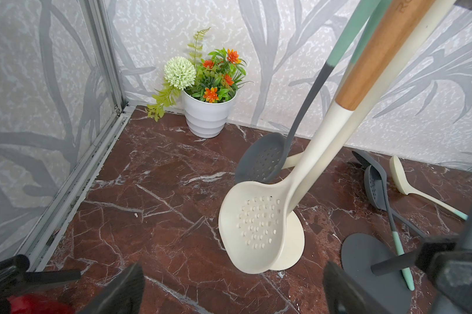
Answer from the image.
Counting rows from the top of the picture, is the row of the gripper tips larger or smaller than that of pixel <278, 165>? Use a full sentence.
The row number is larger for the gripper tips.
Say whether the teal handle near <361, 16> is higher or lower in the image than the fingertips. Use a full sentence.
In the image, the teal handle near <361, 16> appears higher than the fingertips.
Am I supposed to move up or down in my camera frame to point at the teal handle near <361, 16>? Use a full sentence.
Going by the hand-eye camera, the hand must shift toward the teal handle near <361, 16> up.
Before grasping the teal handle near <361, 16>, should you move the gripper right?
Yes
